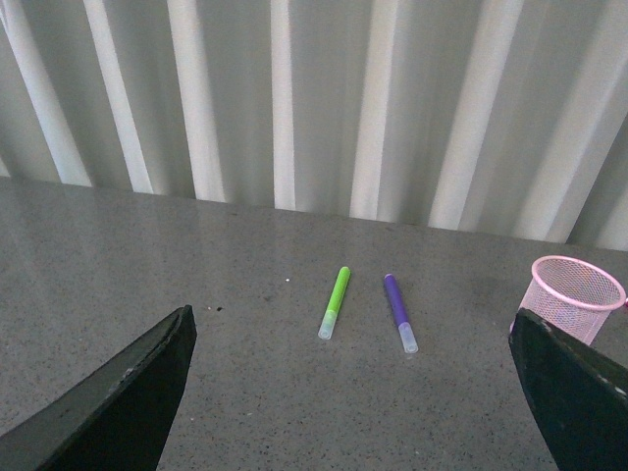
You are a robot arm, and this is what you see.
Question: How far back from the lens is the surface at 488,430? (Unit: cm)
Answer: 36.5

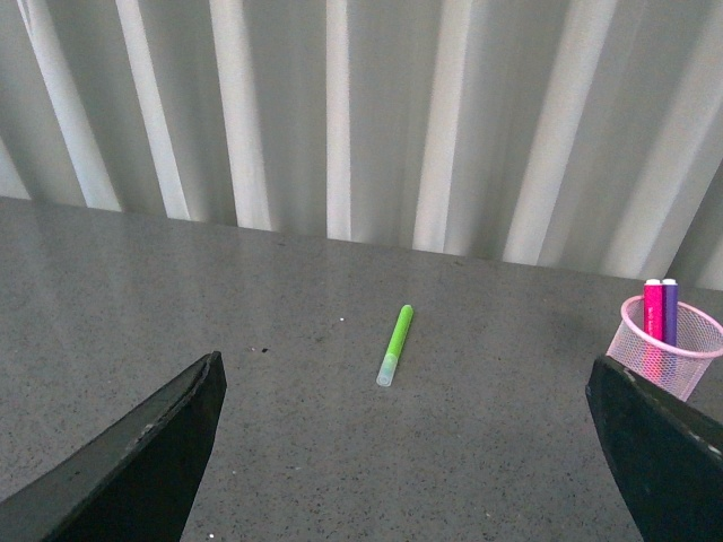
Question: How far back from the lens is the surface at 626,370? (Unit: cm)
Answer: 9.1

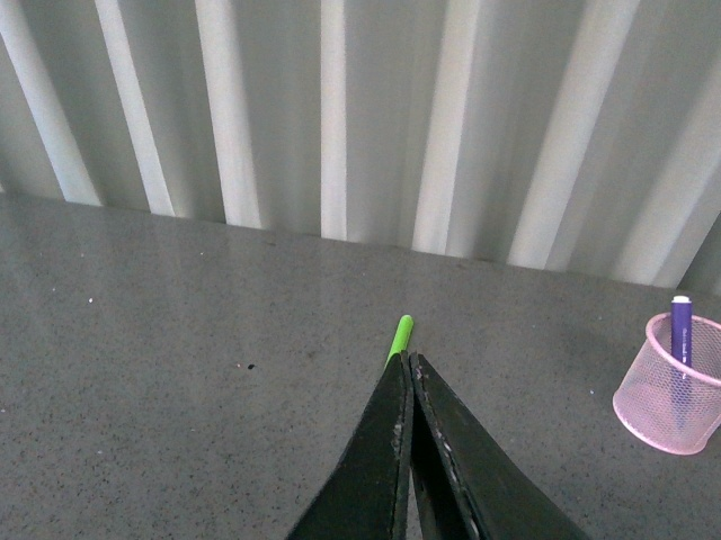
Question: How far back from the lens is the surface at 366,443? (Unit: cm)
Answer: 6.9

